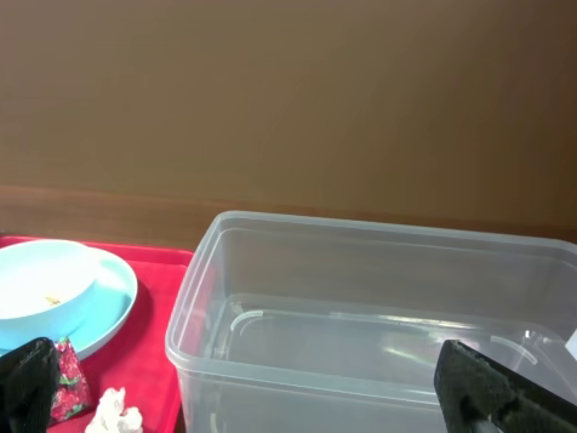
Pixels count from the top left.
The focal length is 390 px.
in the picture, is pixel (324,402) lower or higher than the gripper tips lower
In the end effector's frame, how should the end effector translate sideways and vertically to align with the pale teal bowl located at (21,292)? 228 mm left and 164 mm down
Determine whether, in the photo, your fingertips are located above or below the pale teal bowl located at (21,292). below
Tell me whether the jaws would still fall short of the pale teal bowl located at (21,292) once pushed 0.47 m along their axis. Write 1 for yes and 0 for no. 0
